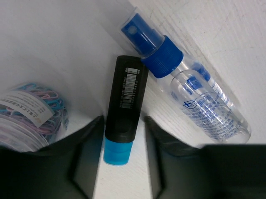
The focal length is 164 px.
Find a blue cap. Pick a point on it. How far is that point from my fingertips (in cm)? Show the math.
Where the fingertips would meet: pixel (124, 119), depth ~ 14.9 cm
Blue cap: pixel (117, 152), depth ~ 15.0 cm
Ahead = object depth - fingertip depth = 15.0 - 14.9 = 0.1 cm
Right of the fingertips ~ -0.6 cm
Down from the fingertips ~ 3.1 cm
Total distance = sqrt(ahead**2 + right**2 + down**2) = sqrt(0.1**2 + (-0.6)**2 + 3.1**2) = 3.2 cm
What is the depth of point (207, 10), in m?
0.106
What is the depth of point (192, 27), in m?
0.111
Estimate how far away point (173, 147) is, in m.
0.077
